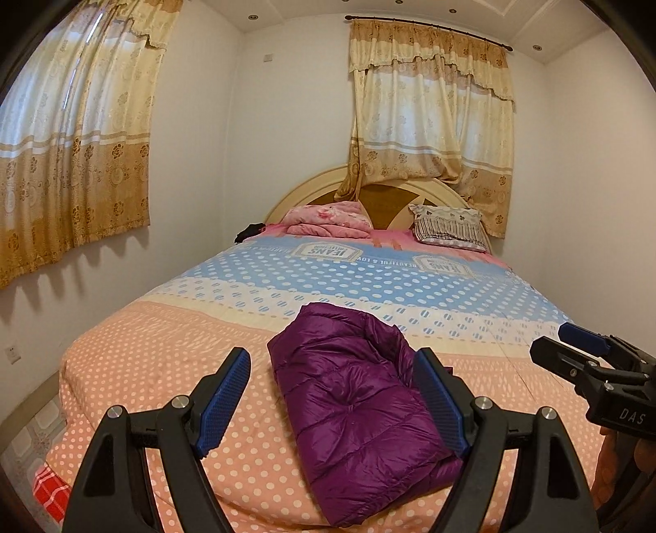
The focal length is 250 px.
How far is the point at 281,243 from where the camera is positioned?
1.343 metres

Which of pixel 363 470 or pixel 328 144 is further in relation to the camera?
pixel 328 144

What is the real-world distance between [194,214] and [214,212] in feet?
0.918

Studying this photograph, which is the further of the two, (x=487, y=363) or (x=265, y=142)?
(x=265, y=142)

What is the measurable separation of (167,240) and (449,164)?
2261mm

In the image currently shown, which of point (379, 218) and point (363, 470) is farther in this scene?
point (379, 218)

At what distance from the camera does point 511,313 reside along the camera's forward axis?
2.356ft

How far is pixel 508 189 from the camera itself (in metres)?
1.651

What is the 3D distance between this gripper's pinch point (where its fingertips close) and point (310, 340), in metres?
0.238

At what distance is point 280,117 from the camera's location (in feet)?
6.076

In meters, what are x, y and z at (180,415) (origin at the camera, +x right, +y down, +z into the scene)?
(-0.050, 0.045, 0.066)

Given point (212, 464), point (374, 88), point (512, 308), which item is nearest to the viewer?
point (212, 464)

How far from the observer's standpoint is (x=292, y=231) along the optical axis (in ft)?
5.138

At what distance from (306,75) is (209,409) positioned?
247.5 cm

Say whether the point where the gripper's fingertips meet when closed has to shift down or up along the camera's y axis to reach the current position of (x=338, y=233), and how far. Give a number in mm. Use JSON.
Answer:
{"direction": "up", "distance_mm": 348}

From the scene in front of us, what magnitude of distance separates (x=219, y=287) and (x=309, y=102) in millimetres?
1864

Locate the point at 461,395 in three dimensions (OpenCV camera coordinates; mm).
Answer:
(49, 41, 78)

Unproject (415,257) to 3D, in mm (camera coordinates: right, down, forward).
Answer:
(457, -139, 1290)

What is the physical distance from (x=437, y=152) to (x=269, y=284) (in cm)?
167.3

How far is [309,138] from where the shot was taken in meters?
1.881

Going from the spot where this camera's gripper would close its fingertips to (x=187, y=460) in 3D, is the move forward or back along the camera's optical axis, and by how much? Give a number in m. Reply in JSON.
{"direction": "back", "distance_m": 0.081}

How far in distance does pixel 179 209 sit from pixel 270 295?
149.8 cm

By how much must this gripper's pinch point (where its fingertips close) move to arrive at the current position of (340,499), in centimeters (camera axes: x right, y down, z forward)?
(1.1, 18.5, 5.7)

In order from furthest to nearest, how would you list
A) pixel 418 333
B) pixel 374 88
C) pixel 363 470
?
pixel 374 88 → pixel 418 333 → pixel 363 470

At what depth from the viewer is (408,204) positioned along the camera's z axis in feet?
6.168

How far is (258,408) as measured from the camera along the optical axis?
35.4cm

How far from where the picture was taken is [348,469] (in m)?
0.212
